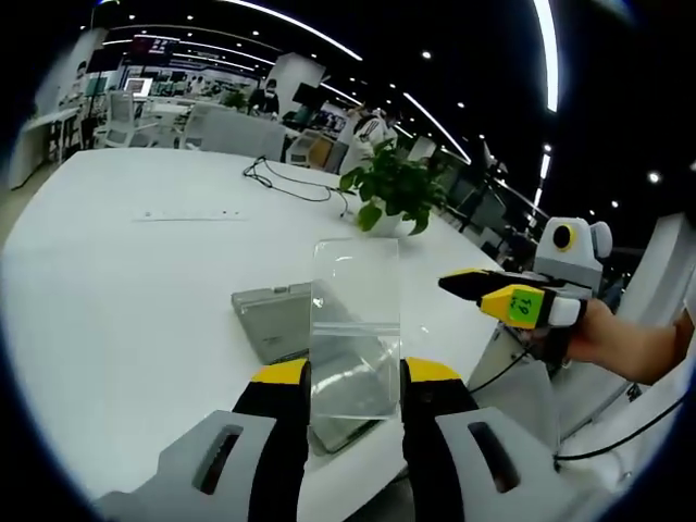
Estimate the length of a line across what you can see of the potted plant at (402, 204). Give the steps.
Actual span: about 27.8 cm
Opposite edges: (369, 164), (424, 230)
Apparent span = sqrt((424 - 369)^2 + (230 - 164)^2) = 86 px
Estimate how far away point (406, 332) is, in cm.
42.7
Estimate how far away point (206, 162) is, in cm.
68.4
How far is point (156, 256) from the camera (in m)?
0.279
